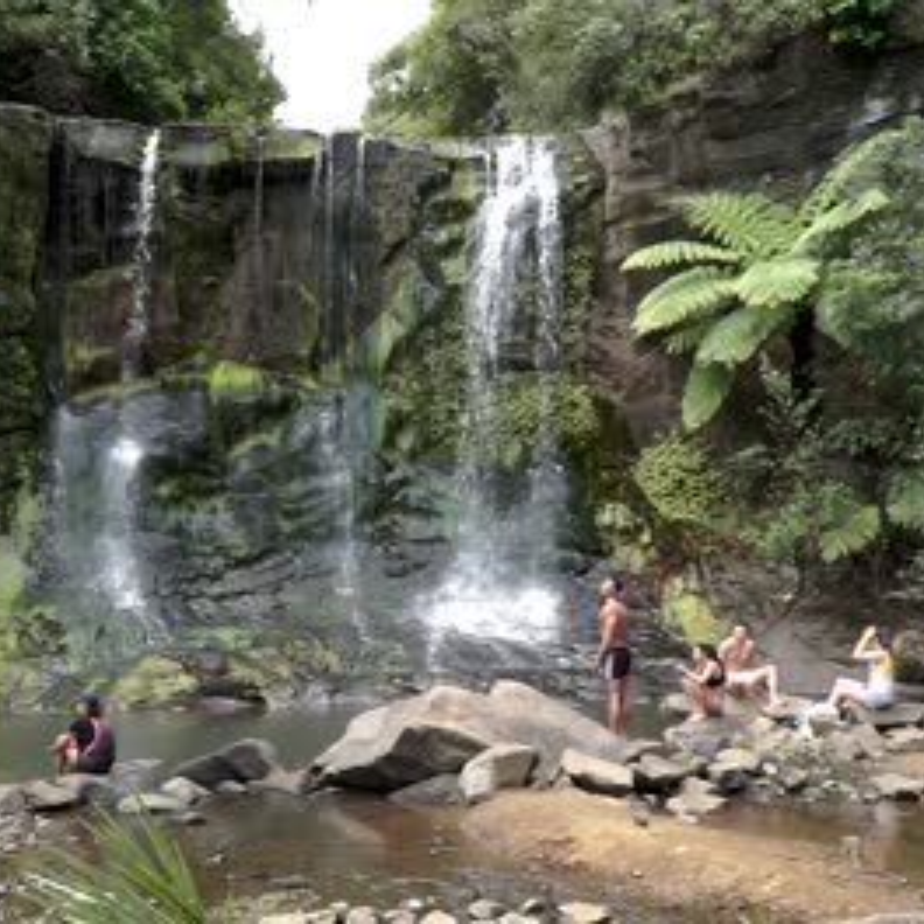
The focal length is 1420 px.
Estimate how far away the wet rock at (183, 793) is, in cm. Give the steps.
Edge pixels: (163, 780), (204, 801)
Physical size ≈ 32.7 cm
Size in pixels = √((204 − 163)² + (801 − 780)²) = 46 px
Depth = focal length × physical size / size in pixels = 1420 × 32.7 / 46 = 1009.4 cm
